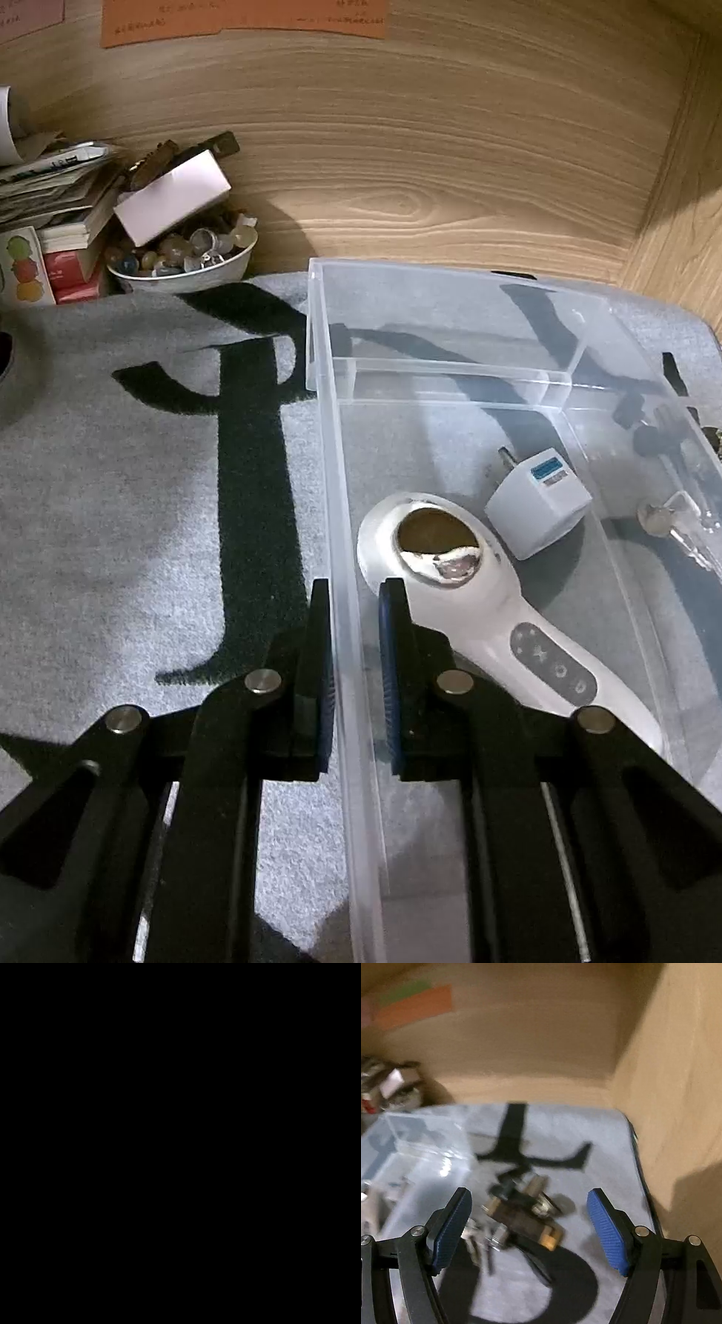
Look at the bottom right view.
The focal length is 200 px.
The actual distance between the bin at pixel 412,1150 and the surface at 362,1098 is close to 21.9cm.
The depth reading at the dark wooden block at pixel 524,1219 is 18.7cm.
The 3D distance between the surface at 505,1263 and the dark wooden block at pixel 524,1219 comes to 5.0cm.
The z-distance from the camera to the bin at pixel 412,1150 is 27.6cm.
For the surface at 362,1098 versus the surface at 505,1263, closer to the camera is the surface at 505,1263.
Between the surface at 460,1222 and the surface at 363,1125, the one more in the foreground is the surface at 460,1222.
